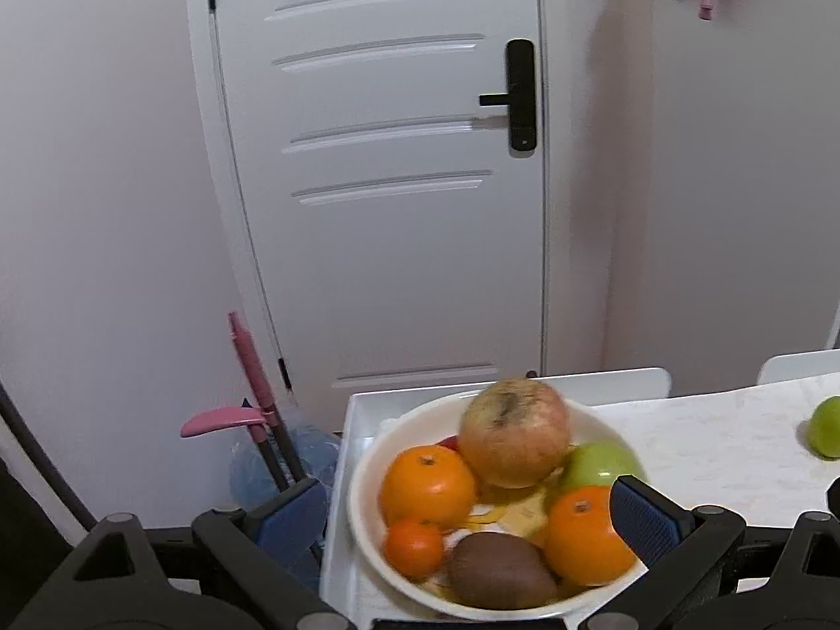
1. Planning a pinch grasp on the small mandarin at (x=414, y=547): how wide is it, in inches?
about 1.4 inches
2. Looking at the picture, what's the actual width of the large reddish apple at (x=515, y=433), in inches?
about 2.8 inches
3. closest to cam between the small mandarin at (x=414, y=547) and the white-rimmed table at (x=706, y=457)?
the small mandarin
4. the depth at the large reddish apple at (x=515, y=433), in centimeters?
about 28.6 centimeters
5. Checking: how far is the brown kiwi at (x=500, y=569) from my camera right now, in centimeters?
about 24.8 centimeters
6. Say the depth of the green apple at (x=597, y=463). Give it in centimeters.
about 28.8 centimeters
